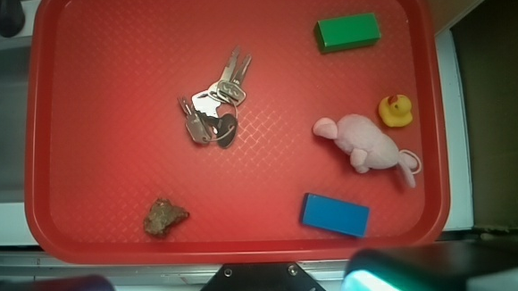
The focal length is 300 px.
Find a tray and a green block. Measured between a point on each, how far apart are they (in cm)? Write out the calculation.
Tray: pixel (101, 78), depth ≈ 29.4 cm
Green block: pixel (346, 34), depth ≈ 28.9 cm
Offset in the image plane ≈ 25.3 cm
Depth offset = 29.4 - 28.9 = 0.5 cm
Distance = sqrt(offset in the image plane^2 + depth offset^2) = sqrt(25.3^2 + 0.5^2) = 25.3 cm
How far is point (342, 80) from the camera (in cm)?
29.8
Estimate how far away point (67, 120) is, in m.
0.291
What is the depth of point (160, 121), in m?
0.293
